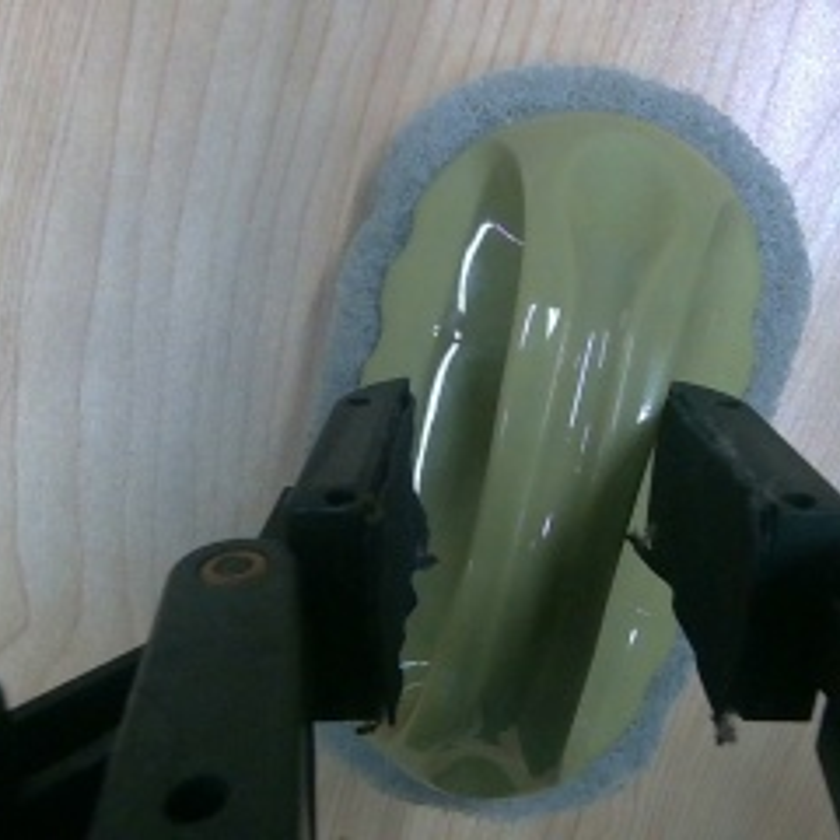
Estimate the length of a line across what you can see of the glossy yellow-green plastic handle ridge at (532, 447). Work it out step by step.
Actual span ≈ 9.5 cm
Endpoints: (432, 786), (629, 122)
Span in the image = √((629 - 432)² + (786 - 122)²) = 693 px
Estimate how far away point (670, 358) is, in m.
0.10
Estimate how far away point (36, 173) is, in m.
0.15
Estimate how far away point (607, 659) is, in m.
0.10
